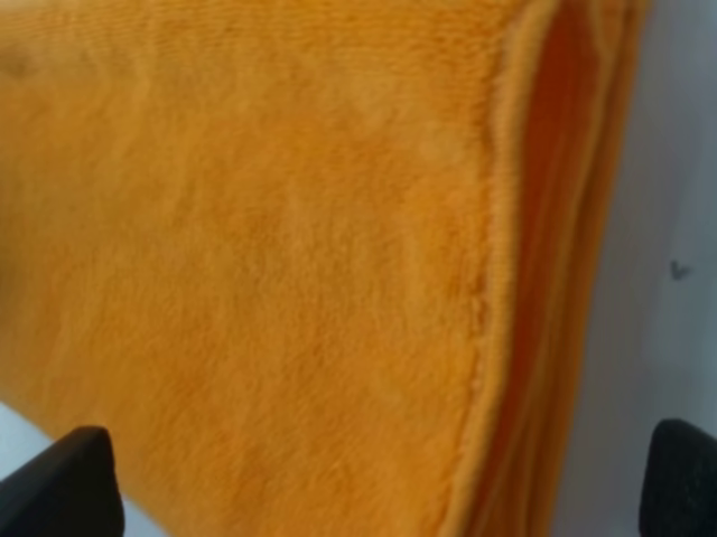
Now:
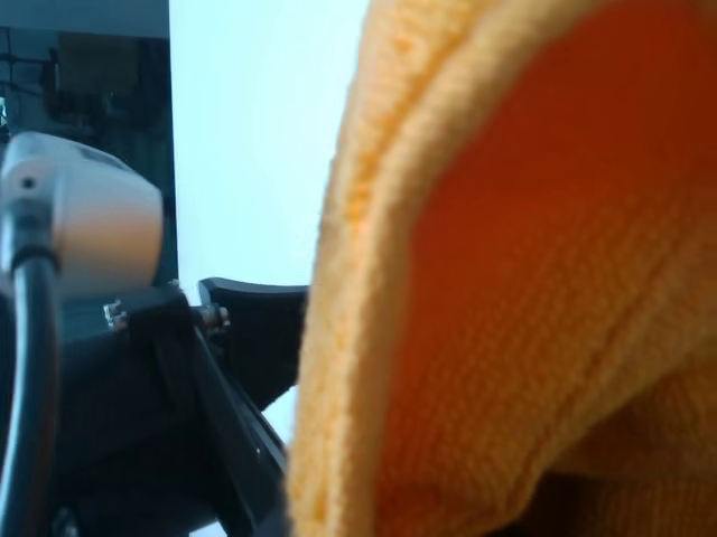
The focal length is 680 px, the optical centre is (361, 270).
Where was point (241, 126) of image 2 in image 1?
out of view
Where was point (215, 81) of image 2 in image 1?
out of view
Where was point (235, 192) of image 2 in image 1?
out of view
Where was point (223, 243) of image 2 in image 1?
out of view
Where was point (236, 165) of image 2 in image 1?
out of view
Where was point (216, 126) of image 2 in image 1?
out of view
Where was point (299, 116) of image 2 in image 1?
out of view
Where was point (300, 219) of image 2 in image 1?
out of view
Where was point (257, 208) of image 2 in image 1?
out of view
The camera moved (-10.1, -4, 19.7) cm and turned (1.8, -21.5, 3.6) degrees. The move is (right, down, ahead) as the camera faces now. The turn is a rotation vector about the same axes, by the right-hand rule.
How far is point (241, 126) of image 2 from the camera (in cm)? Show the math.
In image 1: out of view, so can't triangulate
Depth ≈ 38.1 cm
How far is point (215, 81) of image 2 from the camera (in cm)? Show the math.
In image 1: out of view, so can't triangulate
Depth ≈ 41.3 cm
